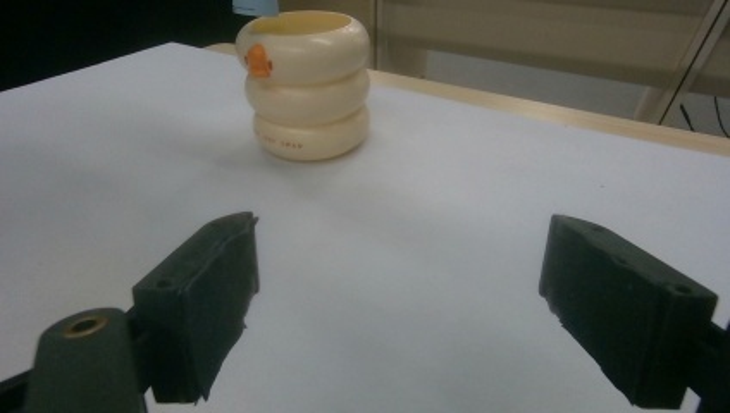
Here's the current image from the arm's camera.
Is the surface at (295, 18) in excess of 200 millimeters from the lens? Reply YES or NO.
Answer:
YES.
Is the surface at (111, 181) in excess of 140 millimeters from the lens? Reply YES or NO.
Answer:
YES.
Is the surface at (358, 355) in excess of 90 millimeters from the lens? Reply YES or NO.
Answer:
YES.
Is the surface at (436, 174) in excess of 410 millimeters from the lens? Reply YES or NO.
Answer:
NO.
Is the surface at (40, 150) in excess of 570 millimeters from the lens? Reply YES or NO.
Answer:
NO.
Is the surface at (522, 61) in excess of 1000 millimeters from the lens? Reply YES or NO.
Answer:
YES.
